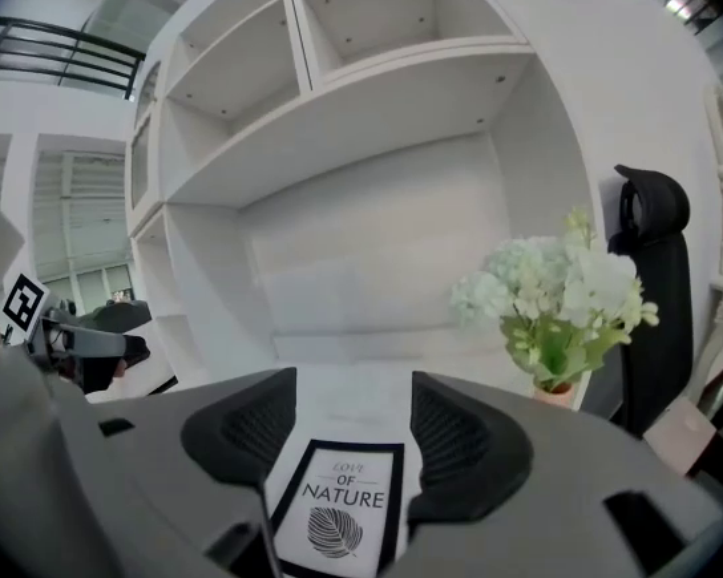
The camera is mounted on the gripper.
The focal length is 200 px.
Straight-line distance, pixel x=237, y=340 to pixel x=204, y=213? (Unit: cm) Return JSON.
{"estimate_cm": 35.2}
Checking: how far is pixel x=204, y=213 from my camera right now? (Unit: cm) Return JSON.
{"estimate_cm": 41.9}
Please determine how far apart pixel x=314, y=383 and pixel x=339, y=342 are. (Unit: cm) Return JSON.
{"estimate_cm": 12.6}
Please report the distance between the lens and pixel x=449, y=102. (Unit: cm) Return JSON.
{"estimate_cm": 23.3}
